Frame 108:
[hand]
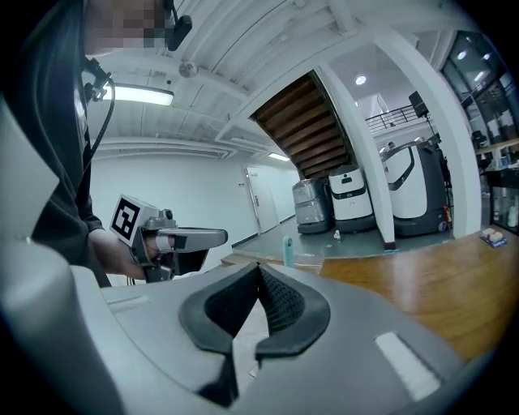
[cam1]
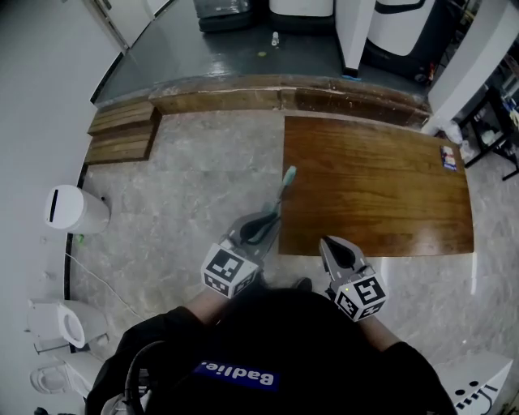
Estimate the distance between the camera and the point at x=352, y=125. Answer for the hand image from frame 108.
It's 1.18 metres away.
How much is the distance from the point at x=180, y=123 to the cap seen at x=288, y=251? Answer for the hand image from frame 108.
Around 2.60 metres, point to point.
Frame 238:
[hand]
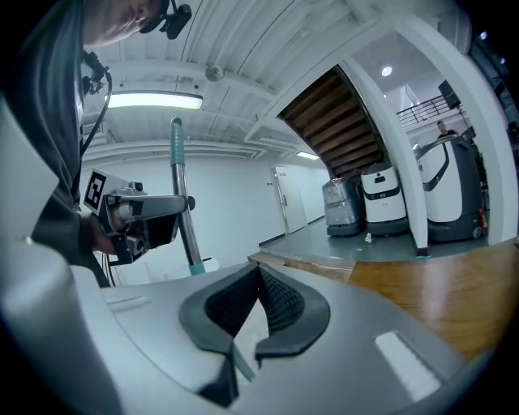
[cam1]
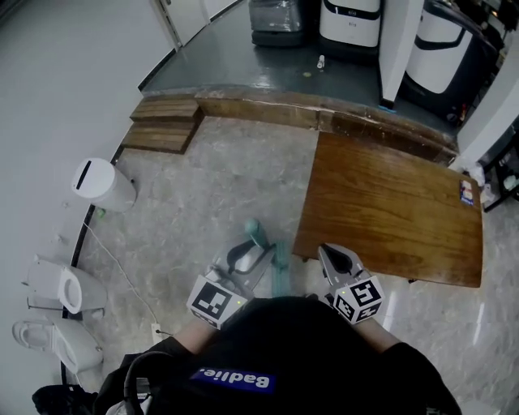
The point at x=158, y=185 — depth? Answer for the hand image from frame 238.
Around 1.87 metres.
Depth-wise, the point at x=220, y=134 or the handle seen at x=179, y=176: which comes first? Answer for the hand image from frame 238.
the handle seen at x=179, y=176
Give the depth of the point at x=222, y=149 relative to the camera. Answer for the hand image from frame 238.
Close to 2.32 metres.
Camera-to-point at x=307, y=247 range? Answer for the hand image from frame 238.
About 2.09 metres from the camera.
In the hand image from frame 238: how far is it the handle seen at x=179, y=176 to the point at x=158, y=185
Around 2.44 metres, point to point.
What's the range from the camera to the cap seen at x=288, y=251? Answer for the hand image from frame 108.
Approximately 0.27 metres.
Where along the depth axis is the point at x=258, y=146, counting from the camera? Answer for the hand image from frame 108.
Roughly 3.09 metres.
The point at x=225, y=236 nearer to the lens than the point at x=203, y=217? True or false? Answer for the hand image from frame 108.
True
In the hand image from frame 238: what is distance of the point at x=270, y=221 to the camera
Maybe 3.12 metres.
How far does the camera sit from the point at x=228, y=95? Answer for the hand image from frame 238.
Depth: 1.47 metres.
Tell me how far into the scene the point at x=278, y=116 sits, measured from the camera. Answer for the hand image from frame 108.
Around 1.97 metres.
